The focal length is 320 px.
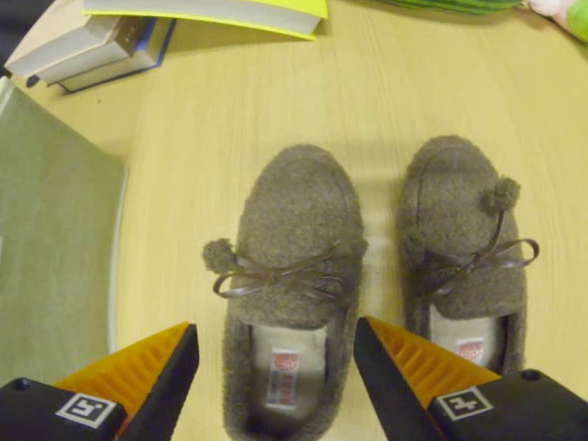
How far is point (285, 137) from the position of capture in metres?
0.271

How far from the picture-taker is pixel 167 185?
27.6 centimetres

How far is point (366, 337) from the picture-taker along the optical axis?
0.468 ft

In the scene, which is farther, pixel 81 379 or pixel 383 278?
pixel 383 278

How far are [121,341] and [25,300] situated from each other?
10.3 cm

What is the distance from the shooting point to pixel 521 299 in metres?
0.148

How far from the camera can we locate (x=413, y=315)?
18.3 cm

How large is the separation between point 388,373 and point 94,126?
1.311ft

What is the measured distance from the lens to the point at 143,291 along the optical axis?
0.823 ft

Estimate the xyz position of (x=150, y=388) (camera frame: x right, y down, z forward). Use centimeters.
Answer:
(-4.6, 6.6, 8.6)

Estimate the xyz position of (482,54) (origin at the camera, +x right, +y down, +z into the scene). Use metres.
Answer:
(0.221, -0.207, 0.272)

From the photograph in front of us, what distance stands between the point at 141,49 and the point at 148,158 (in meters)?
0.165

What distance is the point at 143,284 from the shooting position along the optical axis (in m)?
0.252

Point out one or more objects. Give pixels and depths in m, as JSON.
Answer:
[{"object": "bench", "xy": [240, 133], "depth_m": 0.280}, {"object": "storage box", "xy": [19, 233], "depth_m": 0.162}]

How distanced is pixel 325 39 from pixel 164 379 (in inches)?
14.61

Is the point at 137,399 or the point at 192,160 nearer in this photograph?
the point at 137,399

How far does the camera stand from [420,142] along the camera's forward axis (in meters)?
0.250

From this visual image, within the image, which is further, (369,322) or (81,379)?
(369,322)
